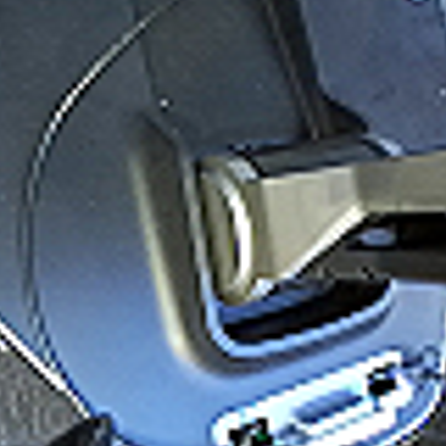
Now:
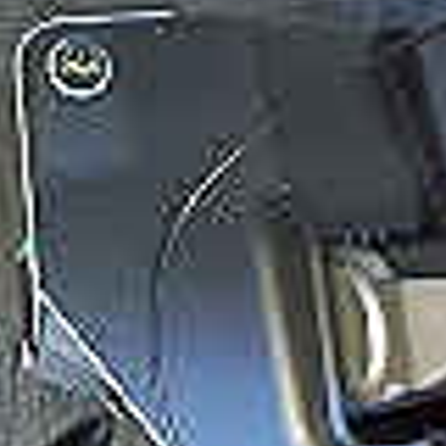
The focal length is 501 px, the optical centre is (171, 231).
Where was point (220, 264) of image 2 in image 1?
[92, 182]
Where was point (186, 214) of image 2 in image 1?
[53, 132]
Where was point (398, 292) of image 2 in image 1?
[260, 190]
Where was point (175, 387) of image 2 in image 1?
[52, 308]
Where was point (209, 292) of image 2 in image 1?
[81, 211]
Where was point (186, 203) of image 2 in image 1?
[52, 119]
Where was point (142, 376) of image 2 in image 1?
[14, 300]
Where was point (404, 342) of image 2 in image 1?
[266, 238]
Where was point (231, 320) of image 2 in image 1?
[106, 237]
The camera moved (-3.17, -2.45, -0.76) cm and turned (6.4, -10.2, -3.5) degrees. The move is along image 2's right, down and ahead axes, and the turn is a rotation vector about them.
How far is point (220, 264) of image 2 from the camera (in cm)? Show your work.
Same point in image 1: (92, 182)
Lens distortion: small
With the camera's turn undone = (92, 182) rotated by (-6.4, 10.2, 3.5) degrees = (183, 237)
Disparity in x = 183 - 220 = -37 px
Pixels from centre = 183 - 171 = 12 px
Depth = (focal length * move right - pixels from centre * move ahead) / disparity = (501 * (-3.17) - 12 * (-0.76)) / (-37) = (-1588.17 - (-9.12)) / (-37) = -1579.05 / (-37) = 42.7 cm
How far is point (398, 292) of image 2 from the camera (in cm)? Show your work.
Same point in image 1: (260, 190)
Lens distortion: small
With the camera's turn undone = (260, 190) rotated by (-6.4, 10.2, 3.5) degrees = (357, 254)
Disparity in x = 357 - 398 = -41 px
Pixels from centre = 357 - 171 = 186 px
Depth = (focal length * move right - pixels from centre * move ahead) / disparity = (501 * (-3.17) - 186 * (-0.76)) / (-41) = (-1588.17 - (-141.36)) / (-41) = -1446.81 / (-41) = 35.3 cm
